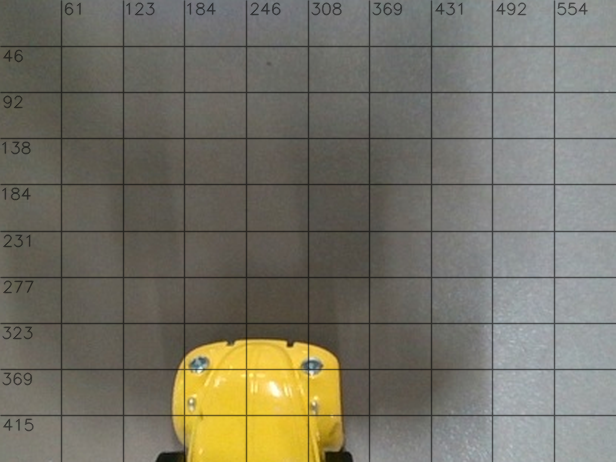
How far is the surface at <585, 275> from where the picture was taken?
15.4 centimeters
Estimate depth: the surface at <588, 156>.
15.3 centimeters
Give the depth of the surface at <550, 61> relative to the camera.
15.3 centimeters
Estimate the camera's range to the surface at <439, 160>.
15.7 centimeters
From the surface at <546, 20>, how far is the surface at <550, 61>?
1.0 centimeters
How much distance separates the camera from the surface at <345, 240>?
16.1 centimeters
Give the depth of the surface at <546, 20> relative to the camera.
15.2 centimeters
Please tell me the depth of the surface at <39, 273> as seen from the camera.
17.1 centimeters
